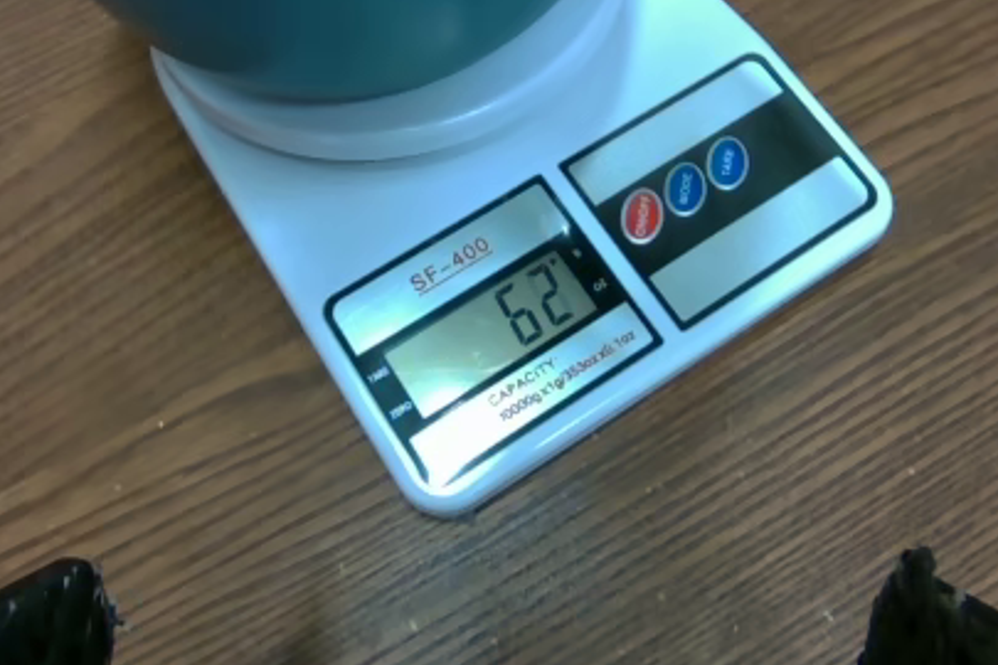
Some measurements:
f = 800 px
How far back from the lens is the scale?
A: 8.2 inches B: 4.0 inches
A
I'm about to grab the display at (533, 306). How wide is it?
0.7 inches
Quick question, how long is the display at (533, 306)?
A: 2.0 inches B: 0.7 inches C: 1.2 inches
A
